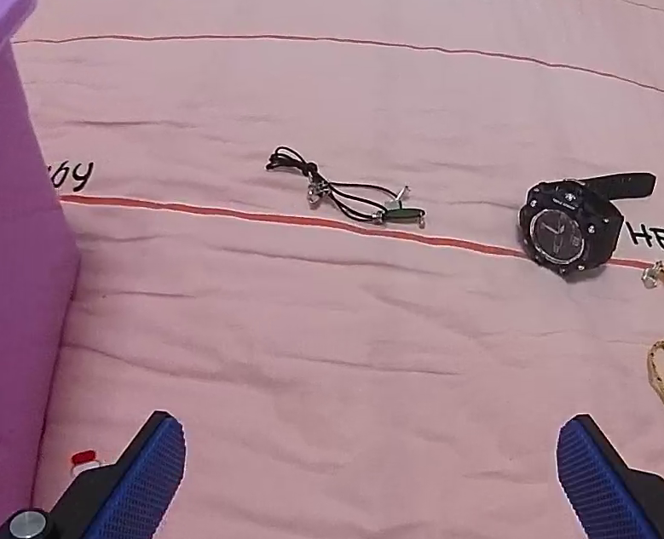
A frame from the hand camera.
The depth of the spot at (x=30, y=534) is 2.7in.
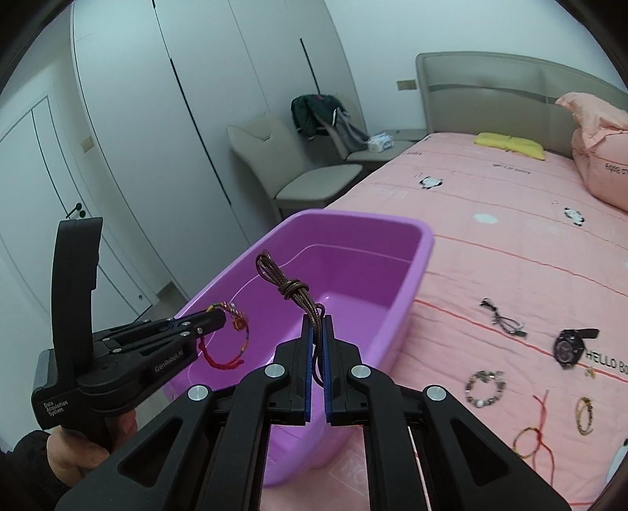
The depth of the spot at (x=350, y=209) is 31.3in.
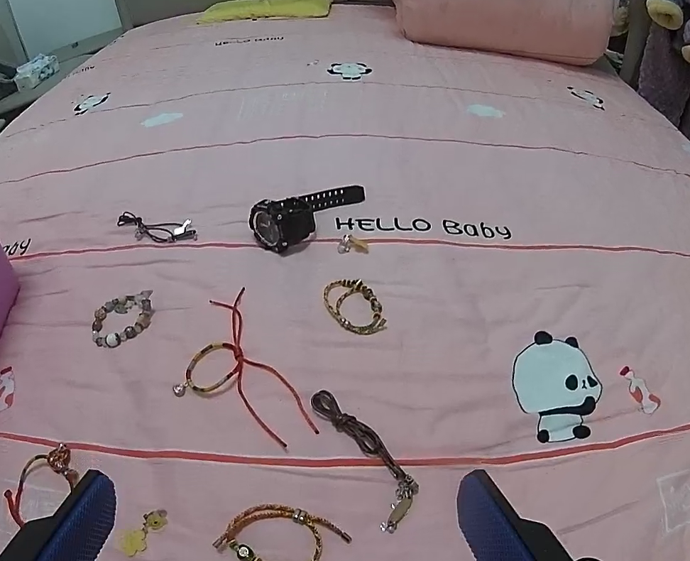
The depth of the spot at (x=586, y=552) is 8.9in.
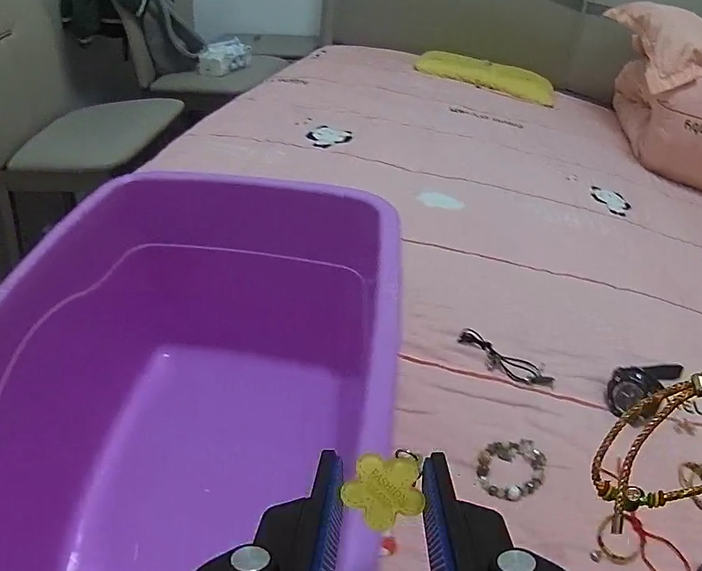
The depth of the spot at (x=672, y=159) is 41.4in.
